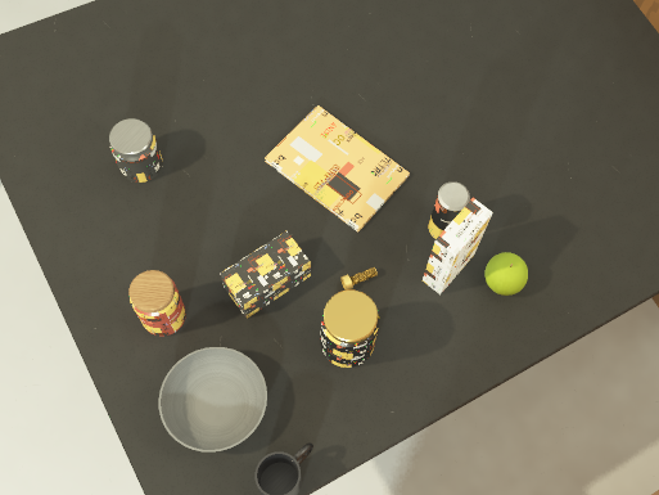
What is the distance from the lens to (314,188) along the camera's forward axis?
5.039ft

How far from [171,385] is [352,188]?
1.482 feet

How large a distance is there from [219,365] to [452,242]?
1.376 ft

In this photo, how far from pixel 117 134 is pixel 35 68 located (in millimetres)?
281

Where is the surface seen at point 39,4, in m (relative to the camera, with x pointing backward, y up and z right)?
(-2.489, 0.669, -0.794)

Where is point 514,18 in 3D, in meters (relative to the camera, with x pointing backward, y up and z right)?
(-1.702, 0.456, 0.367)

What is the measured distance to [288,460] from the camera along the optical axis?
133.2cm

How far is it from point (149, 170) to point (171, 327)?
0.925 ft

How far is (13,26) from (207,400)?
1.506 meters

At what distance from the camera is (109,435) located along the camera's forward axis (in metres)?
2.038

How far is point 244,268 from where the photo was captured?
1416 mm

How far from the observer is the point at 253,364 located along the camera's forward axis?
1.374m

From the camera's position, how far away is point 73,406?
2062mm

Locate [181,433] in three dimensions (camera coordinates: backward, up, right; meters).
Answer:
(-1.357, -0.282, -0.222)

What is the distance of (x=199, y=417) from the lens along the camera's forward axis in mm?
1387

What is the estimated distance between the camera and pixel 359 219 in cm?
151.4

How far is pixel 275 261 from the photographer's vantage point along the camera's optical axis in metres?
1.421
